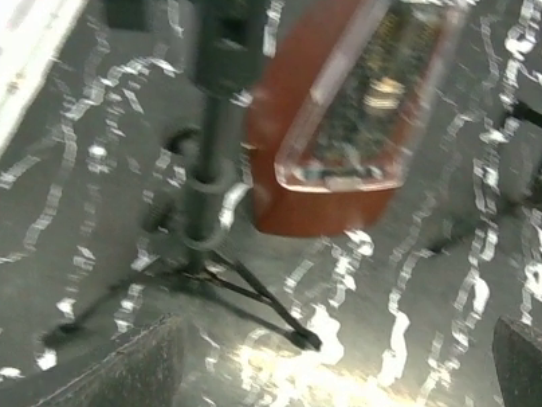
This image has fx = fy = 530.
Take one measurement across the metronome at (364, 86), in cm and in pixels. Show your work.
True size: about 9.6 cm
Opposite edges: (276, 53), (428, 111)
Size in the image = sqrt((428 - 276)^2 + (111 - 53)^2) = 163 px
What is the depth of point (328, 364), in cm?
35.8
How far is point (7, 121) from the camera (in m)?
0.339
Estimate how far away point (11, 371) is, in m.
0.303
